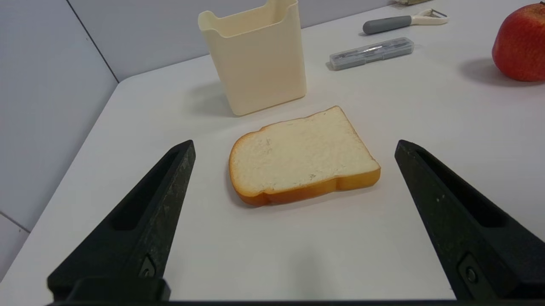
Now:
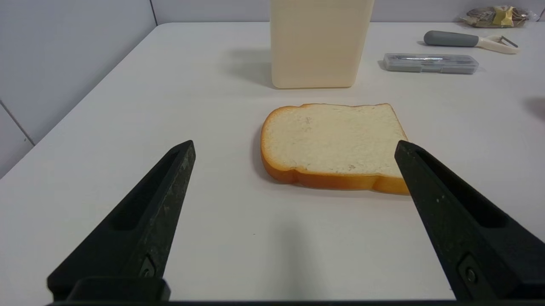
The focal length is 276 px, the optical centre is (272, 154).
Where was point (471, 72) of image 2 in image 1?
[410, 52]
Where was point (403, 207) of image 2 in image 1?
[370, 201]
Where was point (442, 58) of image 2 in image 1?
[381, 46]
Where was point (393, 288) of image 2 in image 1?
[368, 276]
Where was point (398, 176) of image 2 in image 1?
[354, 173]
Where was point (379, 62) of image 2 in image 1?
[326, 64]
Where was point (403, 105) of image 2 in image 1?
[354, 101]
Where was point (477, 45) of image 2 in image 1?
[411, 23]
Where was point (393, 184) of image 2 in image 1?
[352, 181]
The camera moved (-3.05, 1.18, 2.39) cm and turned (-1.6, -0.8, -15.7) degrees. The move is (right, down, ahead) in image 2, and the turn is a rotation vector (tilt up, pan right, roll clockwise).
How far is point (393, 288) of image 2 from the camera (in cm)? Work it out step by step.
Same point in image 1: (368, 276)
Lens distortion: small
Corrected for the turn = (368, 276) rotated by (1.6, 0.8, 15.7) degrees = (336, 289)
Disparity in x = 336 − 393 = -57 px
Pixels from centre = 336 − 272 = 64 px
Depth = (focal length × move right − pixels from centre × move ahead) / disparity = (276 × (-3.05) − 64 × 2.39) / (-57) = (-841.8 − 152.96) / (-57) = -994.76 / (-57) = 17.5 cm
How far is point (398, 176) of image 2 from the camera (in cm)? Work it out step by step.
Same point in image 1: (354, 173)
Lens distortion: small
Corrected for the turn = (354, 173) rotated by (1.6, 0.8, 15.7) degrees = (351, 187)
Disparity in x = 351 − 398 = -47 px
Pixels from centre = 351 − 272 = 79 px
Depth = (focal length × move right − pixels from centre × move ahead) / disparity = (276 × (-3.05) − 79 × 2.39) / (-47) = (-841.8 − 188.81) / (-47) = -1030.61 / (-47) = 21.9 cm
